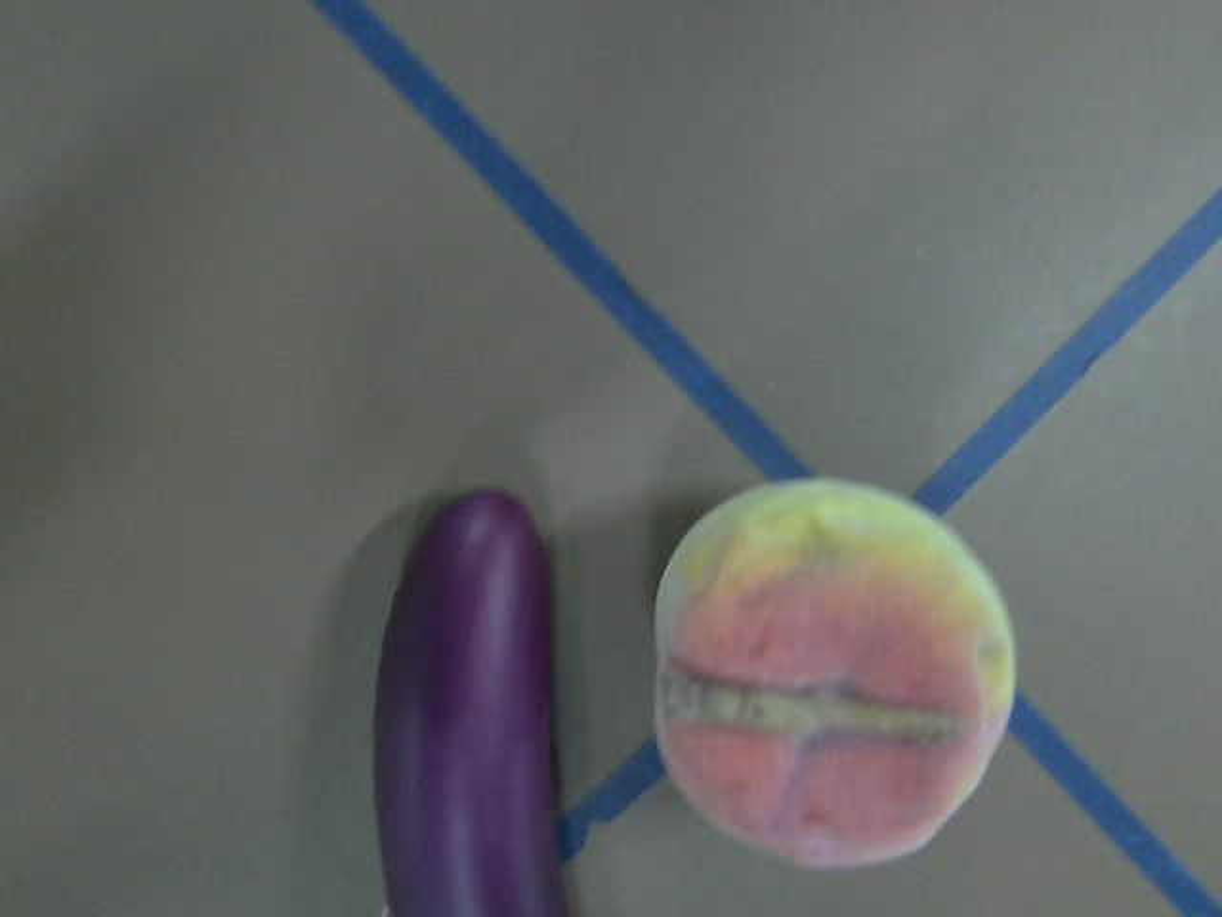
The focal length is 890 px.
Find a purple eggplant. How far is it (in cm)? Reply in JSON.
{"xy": [464, 793], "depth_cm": 21.9}
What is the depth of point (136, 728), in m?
0.237
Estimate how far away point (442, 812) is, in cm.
21.9
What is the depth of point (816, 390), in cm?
24.2
